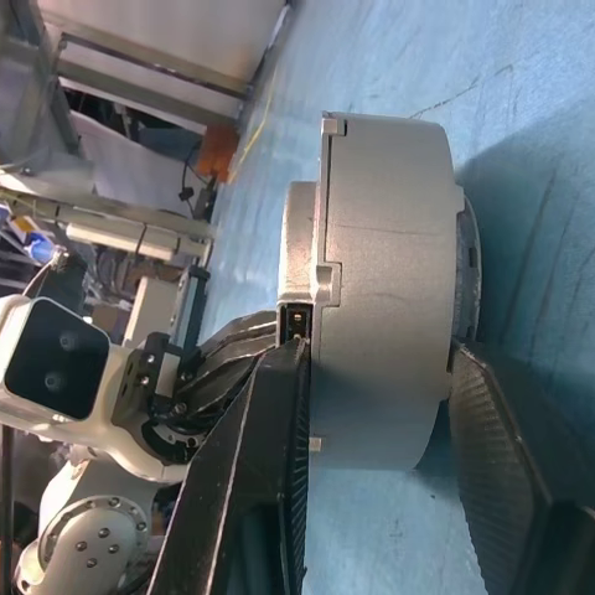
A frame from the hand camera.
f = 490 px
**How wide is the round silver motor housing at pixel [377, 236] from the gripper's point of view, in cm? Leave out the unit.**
4.2

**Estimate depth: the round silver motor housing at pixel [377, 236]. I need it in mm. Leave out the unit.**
93

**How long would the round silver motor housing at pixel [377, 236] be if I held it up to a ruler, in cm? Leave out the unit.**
7.7

